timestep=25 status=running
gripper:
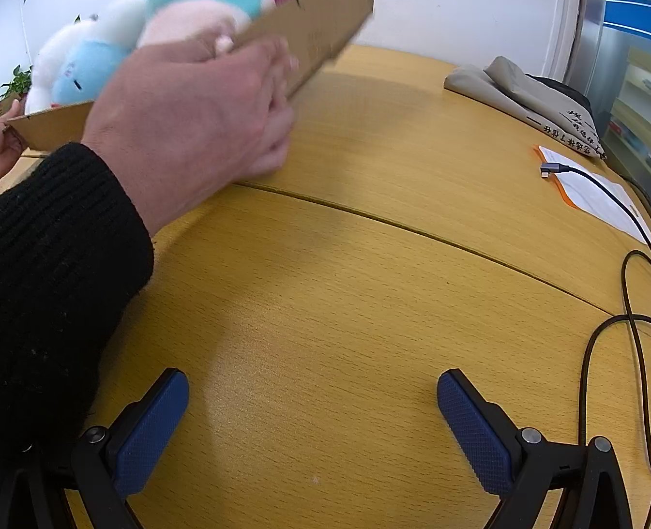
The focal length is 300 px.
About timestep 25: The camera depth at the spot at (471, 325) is 13.1 centimeters.
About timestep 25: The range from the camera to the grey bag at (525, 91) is 35.9 centimeters.
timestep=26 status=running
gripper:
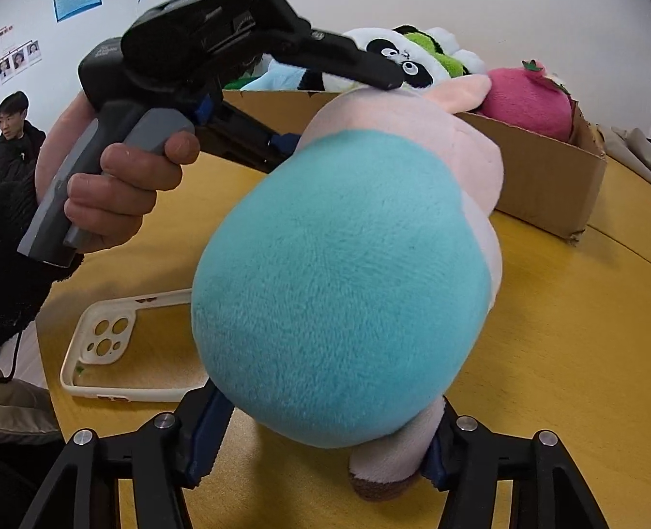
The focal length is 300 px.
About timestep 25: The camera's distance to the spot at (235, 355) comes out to 11.9 centimeters.
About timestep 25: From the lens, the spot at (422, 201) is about 18.8 centimeters away.
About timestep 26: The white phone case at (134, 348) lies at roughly 15.3 centimeters from the camera.
